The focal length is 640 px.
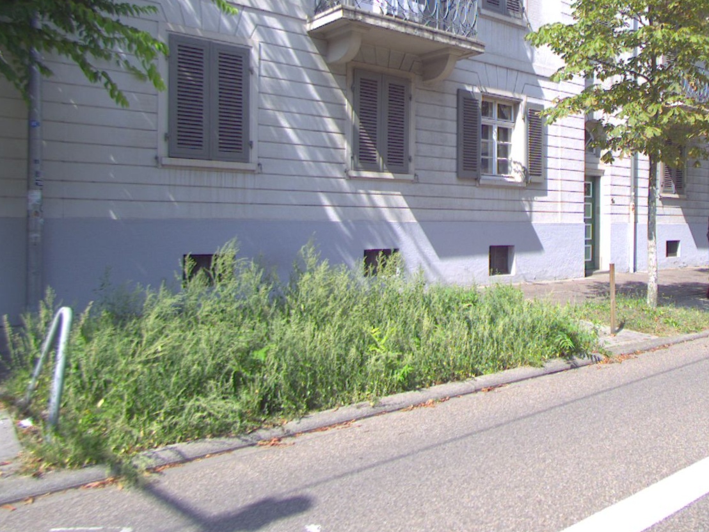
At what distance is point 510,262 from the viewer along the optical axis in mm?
13201

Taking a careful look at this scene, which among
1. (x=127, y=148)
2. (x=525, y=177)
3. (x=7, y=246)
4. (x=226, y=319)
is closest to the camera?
(x=226, y=319)

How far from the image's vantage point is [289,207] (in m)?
10.3

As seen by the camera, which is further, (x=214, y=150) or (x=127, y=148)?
(x=214, y=150)

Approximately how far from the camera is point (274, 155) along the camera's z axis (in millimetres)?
10125

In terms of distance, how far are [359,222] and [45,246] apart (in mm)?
4614

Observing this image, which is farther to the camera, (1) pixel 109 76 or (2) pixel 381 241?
(2) pixel 381 241

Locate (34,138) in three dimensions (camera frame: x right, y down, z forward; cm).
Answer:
(-374, -148, 809)

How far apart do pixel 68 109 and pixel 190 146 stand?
1.54 metres

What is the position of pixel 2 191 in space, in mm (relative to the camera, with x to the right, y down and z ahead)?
(-4170, -882, 8287)

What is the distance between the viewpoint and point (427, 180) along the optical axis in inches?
462

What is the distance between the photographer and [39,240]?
324 inches

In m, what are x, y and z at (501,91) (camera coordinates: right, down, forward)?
(3.04, -3.44, 12.59)

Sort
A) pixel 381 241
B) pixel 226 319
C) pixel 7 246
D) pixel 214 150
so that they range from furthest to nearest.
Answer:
pixel 381 241, pixel 214 150, pixel 7 246, pixel 226 319

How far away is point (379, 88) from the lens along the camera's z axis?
11.0 meters

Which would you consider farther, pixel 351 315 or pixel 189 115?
pixel 189 115

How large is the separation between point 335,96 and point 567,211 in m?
6.33

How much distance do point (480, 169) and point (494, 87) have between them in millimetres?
1729

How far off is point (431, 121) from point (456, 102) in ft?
2.49

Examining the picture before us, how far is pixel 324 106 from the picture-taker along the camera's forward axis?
10489mm

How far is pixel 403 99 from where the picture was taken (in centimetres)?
1134

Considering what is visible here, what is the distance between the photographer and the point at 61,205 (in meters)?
8.63

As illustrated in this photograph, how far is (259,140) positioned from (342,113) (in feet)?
5.12
